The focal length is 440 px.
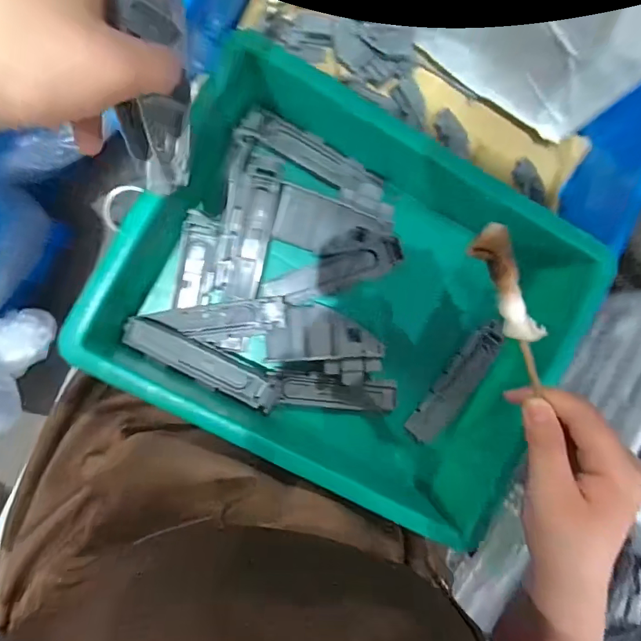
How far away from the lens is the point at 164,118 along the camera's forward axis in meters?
0.250

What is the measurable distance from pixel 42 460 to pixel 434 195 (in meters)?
0.406

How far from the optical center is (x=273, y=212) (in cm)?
36.1

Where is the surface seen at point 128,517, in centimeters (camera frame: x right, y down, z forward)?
(-14.0, 14.5, 32.0)

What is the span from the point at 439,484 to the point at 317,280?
217mm

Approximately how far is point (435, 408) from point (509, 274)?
0.198m

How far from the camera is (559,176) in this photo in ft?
2.879

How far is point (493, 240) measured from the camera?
0.721ft

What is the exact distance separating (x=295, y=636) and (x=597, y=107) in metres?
0.890

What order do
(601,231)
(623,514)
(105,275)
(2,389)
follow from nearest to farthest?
(623,514), (105,275), (2,389), (601,231)

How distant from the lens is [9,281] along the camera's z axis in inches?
24.83

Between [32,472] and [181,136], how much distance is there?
1.037ft

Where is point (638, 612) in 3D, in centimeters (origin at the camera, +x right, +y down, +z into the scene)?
(58.4, 53.6, 80.0)

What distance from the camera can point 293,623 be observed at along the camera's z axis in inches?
8.93

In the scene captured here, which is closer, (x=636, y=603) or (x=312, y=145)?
(x=312, y=145)

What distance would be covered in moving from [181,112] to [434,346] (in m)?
0.281

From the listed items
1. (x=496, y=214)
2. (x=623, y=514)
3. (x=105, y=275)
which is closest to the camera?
(x=623, y=514)

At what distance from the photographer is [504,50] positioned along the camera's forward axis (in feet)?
2.518

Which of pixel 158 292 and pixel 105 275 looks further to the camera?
pixel 158 292

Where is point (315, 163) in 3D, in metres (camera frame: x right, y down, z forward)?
(-0.004, -0.141, 0.391)

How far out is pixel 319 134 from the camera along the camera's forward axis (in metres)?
0.377

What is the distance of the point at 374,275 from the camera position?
0.381m

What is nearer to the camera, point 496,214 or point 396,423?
point 496,214
